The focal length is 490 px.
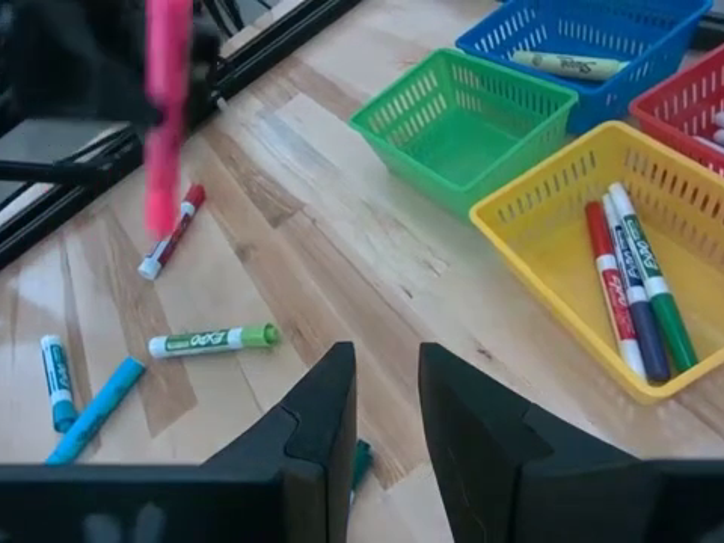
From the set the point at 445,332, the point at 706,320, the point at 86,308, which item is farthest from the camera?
the point at 86,308

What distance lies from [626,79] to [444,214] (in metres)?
0.156

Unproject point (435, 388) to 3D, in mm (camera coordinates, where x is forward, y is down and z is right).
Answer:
(91, 22, 13)

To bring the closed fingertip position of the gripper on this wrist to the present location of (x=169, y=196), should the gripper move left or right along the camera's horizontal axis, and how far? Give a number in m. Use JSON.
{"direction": "left", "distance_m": 0.106}

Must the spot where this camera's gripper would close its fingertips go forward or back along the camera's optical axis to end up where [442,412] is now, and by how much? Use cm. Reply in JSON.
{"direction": "back", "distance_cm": 2.2}

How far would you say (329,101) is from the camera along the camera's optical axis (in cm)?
56.4

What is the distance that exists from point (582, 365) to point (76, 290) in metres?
0.515

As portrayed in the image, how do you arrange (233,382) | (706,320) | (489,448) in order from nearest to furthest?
(489,448) < (706,320) < (233,382)

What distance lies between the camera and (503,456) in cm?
6.4

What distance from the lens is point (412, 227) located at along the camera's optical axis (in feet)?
1.329

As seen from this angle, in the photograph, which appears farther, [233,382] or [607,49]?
[607,49]

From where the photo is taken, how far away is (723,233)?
0.278 meters

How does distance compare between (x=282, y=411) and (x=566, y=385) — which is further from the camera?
(x=566, y=385)

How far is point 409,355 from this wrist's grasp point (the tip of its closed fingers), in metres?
0.233

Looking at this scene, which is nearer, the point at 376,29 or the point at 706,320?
the point at 706,320

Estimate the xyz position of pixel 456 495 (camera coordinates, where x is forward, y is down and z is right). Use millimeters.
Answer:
(82, 38, 16)

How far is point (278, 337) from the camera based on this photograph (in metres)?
0.386

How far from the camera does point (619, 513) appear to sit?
0.042 metres

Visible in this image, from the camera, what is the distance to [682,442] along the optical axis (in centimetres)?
25.2

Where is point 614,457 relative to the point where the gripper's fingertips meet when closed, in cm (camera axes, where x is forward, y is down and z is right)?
(-4.9, 0.3, 2.6)

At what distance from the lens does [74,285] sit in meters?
0.539

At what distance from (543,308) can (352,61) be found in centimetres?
41.8

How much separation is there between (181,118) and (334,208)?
227 millimetres

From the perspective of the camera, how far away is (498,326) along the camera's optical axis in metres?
0.326

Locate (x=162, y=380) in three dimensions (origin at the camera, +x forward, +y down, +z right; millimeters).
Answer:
(407, 93, -170)

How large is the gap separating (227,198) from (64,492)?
51.9cm

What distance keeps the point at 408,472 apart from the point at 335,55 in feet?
1.714
